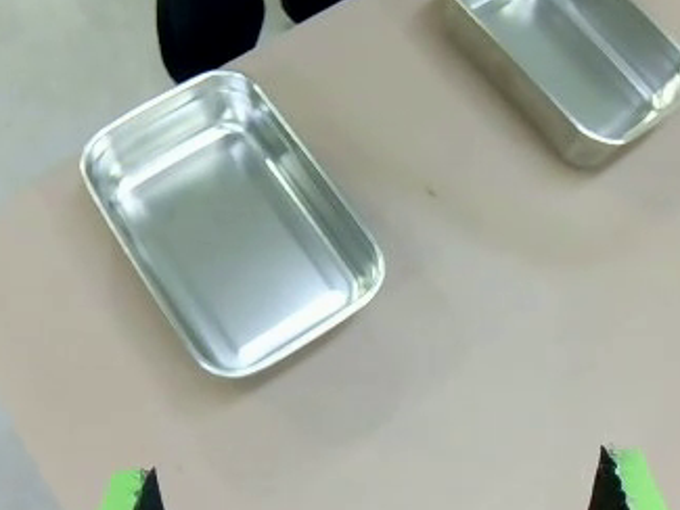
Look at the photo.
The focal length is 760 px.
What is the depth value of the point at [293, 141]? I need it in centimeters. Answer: 47.0 cm
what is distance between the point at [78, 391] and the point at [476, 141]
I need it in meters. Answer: 0.323 m
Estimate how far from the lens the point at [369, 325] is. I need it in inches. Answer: 19.0 in
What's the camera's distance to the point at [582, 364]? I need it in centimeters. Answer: 48.5 cm
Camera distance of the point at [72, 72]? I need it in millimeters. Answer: 1583 mm
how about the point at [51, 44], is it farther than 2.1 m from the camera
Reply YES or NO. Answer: NO
